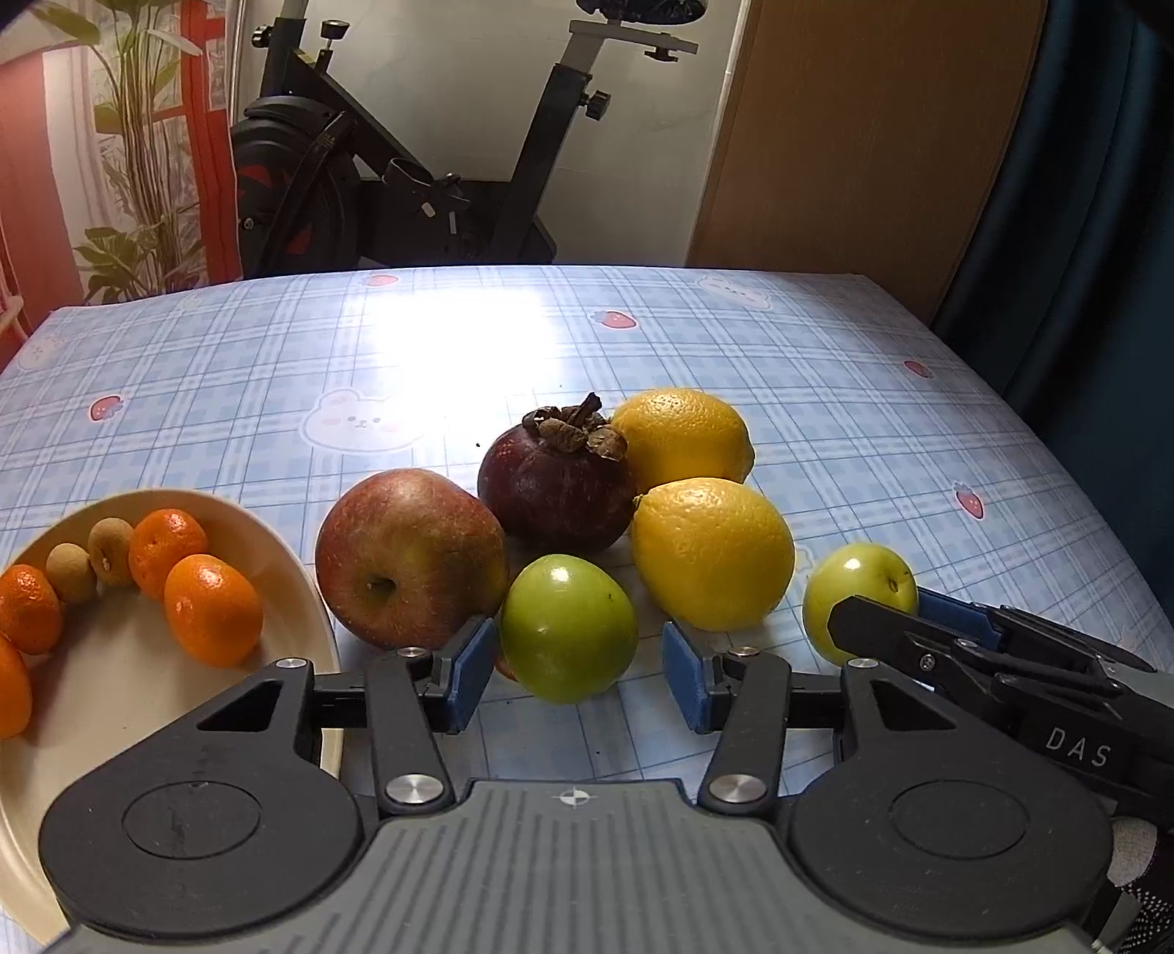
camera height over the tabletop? The camera is 7.3 inches above the tabletop.
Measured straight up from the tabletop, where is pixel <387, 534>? Relative to the tabletop, the height of pixel <387, 534> is 2.2 inches.
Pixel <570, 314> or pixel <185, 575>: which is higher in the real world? The one that's higher is pixel <185, 575>.
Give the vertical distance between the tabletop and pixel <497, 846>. Pixel <497, 846> is 4.8 inches above the tabletop.
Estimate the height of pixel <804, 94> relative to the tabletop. Pixel <804, 94> is 7.2 inches above the tabletop.
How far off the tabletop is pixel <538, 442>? Pixel <538, 442> is 2.0 inches above the tabletop.
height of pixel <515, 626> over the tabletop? Relative to the tabletop, the height of pixel <515, 626> is 1.8 inches.
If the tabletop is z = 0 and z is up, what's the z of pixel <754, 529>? Measured up from the tabletop, pixel <754, 529> is at 2.0 inches.
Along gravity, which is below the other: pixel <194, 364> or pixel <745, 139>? Of pixel <194, 364> and pixel <745, 139>, pixel <194, 364> is lower.
